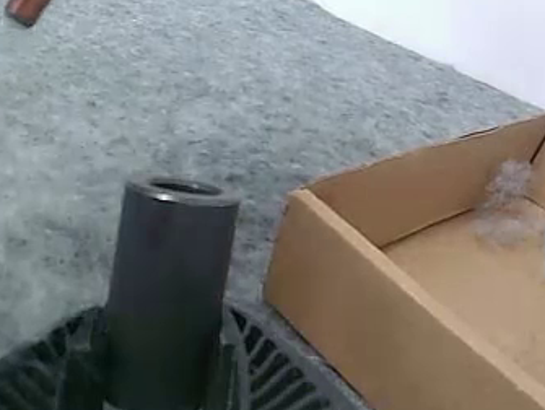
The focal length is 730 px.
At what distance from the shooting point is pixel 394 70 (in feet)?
1.519

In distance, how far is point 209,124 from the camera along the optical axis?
347 mm

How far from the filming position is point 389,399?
22.1cm

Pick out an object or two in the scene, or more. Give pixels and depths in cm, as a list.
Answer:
- upright black sleeve (166, 290): 11.8 cm

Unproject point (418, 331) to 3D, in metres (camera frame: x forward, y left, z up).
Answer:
(0.206, -0.039, -0.034)

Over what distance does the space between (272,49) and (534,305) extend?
0.708ft

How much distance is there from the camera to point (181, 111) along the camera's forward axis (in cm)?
34.9

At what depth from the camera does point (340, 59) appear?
45.4cm

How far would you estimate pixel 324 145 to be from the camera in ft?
1.187

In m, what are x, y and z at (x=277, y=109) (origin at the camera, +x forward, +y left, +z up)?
(0.379, -0.003, 0.049)

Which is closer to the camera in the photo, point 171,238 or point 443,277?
point 171,238

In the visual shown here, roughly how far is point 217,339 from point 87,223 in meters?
0.148

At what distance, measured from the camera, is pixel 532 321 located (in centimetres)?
29.0

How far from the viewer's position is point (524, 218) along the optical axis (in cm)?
34.6

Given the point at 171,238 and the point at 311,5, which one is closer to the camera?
the point at 171,238

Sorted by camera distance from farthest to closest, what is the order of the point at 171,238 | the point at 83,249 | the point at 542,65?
the point at 542,65 → the point at 83,249 → the point at 171,238

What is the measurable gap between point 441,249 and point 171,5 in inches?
9.25

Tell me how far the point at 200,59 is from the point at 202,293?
0.969 ft
